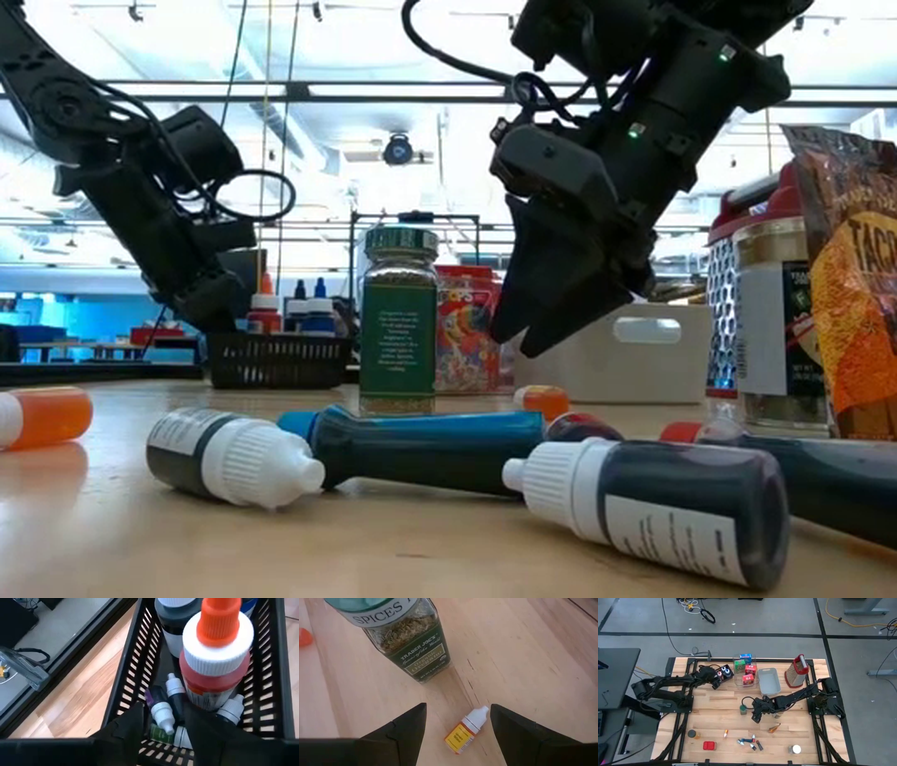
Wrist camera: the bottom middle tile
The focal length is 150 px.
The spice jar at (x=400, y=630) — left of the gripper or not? yes
